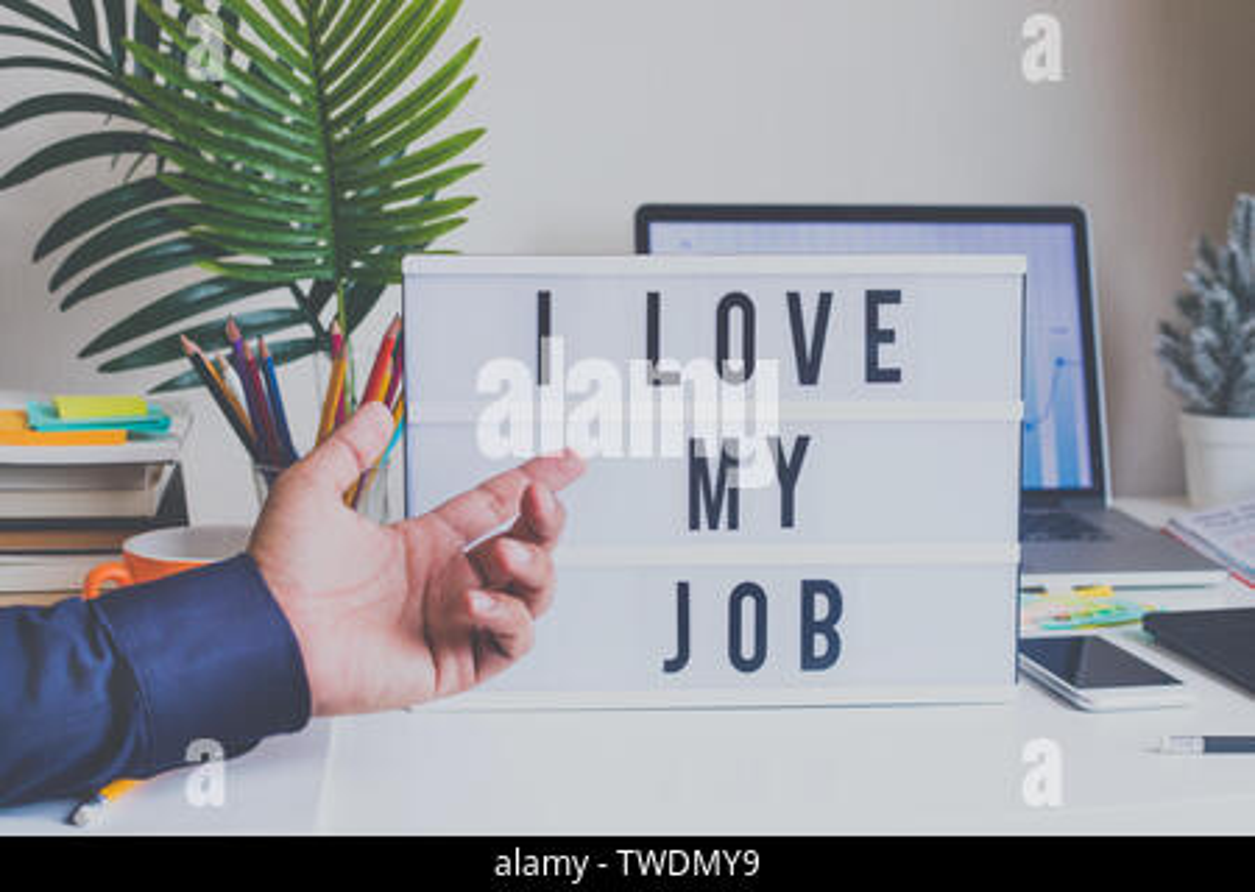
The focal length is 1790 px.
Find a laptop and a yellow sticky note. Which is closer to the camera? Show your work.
Laptop: at (1050, 360), depth: about 121.9 cm
Yellow sticky note: at (99, 408), depth: about 94.3 cm
Comparison: 94.3 < 121.9
Closer: yellow sticky note
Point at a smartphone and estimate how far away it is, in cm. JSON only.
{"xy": [1100, 673], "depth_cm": 85.2}
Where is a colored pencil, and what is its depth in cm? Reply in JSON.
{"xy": [252, 391], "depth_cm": 88.9}
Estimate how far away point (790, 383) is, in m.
0.84
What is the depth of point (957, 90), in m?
1.25
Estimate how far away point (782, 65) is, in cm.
123.5
